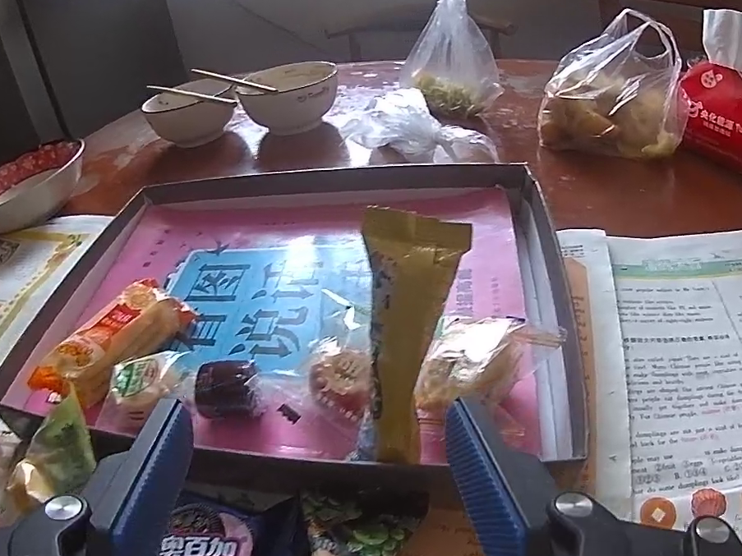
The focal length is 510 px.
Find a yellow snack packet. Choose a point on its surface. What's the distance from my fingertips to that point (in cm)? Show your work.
Where the fingertips would meet: at (326, 414), depth ~ 12.9 cm
Yellow snack packet: at (412, 251), depth ~ 17.3 cm
Ahead = object depth - fingertip depth = 17.3 - 12.9 = 4.4 cm
Right of the fingertips ~ 3.0 cm
Down from the fingertips ~ -4.5 cm
Straight-line distance = sqrt(ahead**2 + right**2 + down**2) = sqrt(4.4**2 + 3.0**2 + (-4.5)**2) = 7.0 cm
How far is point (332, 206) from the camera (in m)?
0.37
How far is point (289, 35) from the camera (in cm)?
128.2
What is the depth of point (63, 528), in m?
0.07
